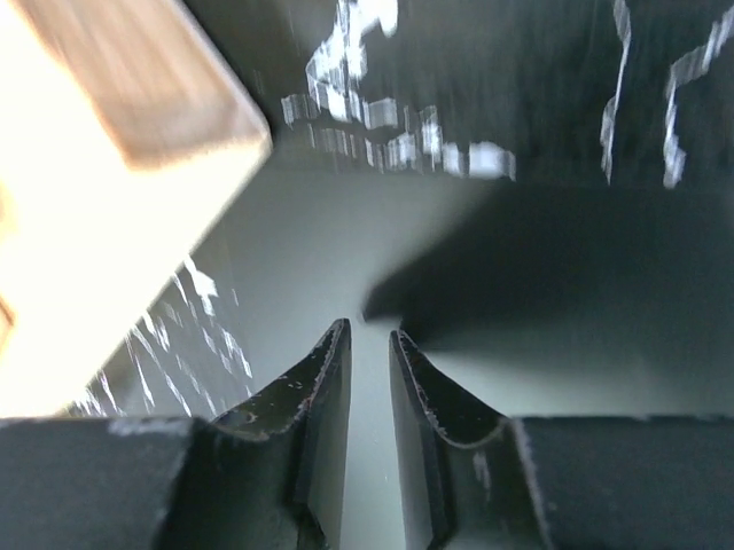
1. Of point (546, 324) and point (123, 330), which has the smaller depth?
I'd say point (546, 324).
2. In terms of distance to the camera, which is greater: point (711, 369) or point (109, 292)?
I'd go with point (109, 292).
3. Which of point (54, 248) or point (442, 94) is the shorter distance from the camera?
Looks like point (442, 94).
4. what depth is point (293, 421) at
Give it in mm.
The camera is 73 millimetres from point (293, 421).
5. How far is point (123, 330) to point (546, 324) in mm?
Around 218 millimetres, point to point.
